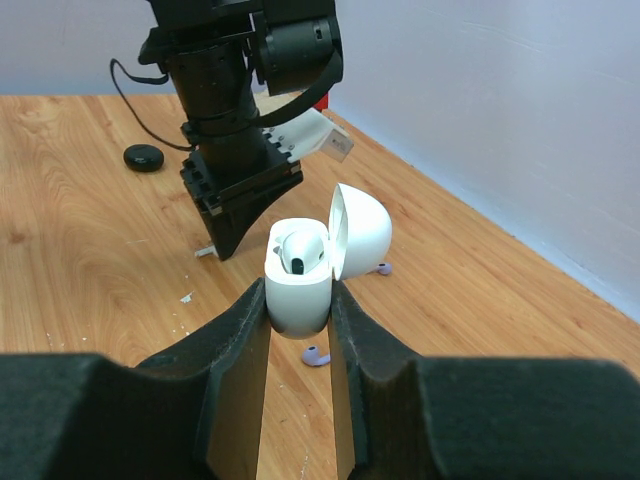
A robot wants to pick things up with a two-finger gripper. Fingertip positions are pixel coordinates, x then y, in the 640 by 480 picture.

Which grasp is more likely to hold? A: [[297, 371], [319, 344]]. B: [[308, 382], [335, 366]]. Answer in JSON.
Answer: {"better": "A", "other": "misses"}

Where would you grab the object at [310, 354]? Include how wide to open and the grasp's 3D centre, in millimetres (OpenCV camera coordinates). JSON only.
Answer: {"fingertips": [[287, 380], [330, 338]], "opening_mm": 61, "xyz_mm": [-6, 104, 335]}

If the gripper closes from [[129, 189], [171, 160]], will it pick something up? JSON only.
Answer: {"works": false, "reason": "slips"}

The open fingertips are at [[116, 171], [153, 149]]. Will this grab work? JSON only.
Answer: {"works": true}

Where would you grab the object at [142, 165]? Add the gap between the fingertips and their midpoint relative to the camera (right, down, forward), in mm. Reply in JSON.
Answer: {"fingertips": [[114, 161], [171, 163]], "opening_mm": 69, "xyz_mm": [-228, -99, 510]}

